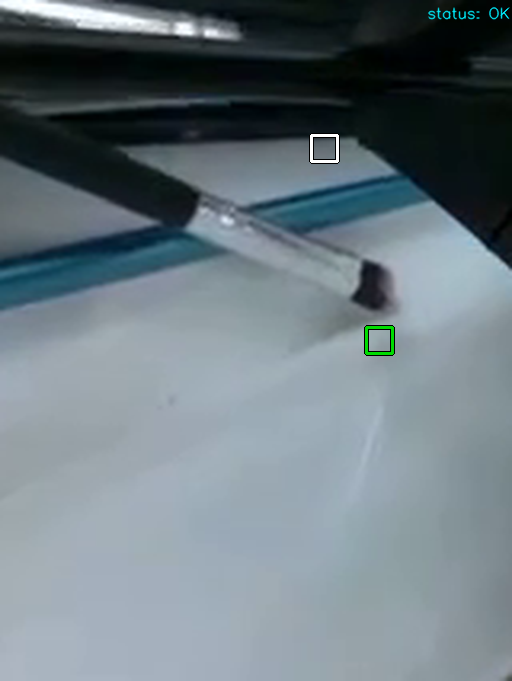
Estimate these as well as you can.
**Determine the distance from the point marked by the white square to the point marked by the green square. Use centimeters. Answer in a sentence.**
The point marked by the white square and the point marked by the green square are 3.1 centimeters apart.

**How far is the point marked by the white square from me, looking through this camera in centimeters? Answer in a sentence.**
From the viewpoint of this photo, the point marked by the white square is 15.9 centimeters away.

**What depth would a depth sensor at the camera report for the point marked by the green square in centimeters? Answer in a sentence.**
Relative to the camera, the point marked by the green square sits at a depth of 16.4 centimeters.

